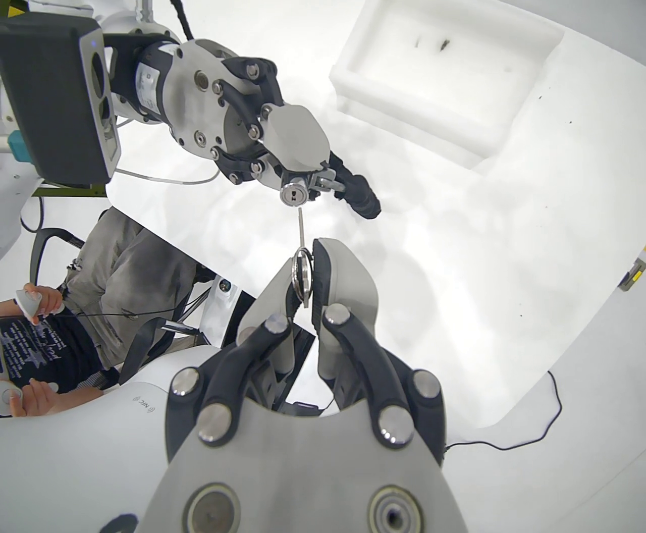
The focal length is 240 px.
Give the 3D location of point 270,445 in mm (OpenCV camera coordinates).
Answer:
(-11, 44, 55)

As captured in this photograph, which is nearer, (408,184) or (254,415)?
(254,415)

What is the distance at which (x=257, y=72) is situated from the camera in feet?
0.448

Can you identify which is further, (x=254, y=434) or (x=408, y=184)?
(x=408, y=184)

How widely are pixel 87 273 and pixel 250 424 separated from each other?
99.3 centimetres

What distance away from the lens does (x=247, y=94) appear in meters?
0.145

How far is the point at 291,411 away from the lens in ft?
2.810

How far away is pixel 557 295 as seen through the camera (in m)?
0.336

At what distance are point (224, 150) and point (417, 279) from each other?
1.136 feet

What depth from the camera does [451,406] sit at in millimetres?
414

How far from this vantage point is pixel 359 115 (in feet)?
1.258

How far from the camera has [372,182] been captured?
39.6 cm

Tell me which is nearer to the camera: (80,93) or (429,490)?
(429,490)

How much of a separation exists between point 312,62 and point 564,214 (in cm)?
45.4

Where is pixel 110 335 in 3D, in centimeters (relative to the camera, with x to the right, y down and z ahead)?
(-63.7, 24.1, 72.1)

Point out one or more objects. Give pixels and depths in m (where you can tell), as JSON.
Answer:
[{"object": "tray", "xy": [444, 75], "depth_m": 0.324}, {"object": "silver key", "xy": [301, 226]}, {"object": "keyhole", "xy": [293, 194]}, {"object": "key ring", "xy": [301, 277]}]

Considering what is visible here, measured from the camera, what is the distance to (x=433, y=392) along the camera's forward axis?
0.224 feet

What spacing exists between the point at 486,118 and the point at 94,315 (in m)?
1.073
